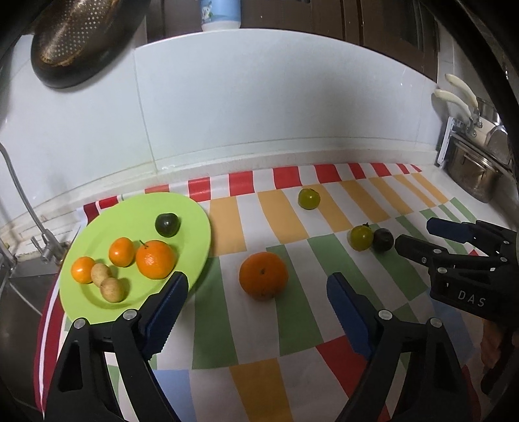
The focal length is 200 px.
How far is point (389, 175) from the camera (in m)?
0.331
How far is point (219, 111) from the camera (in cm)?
25.1
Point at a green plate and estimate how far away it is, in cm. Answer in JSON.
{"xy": [130, 218], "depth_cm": 24.7}
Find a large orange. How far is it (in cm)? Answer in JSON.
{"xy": [263, 274], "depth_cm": 15.2}
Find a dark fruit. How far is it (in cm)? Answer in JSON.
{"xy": [166, 223], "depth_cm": 21.1}
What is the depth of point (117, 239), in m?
0.185
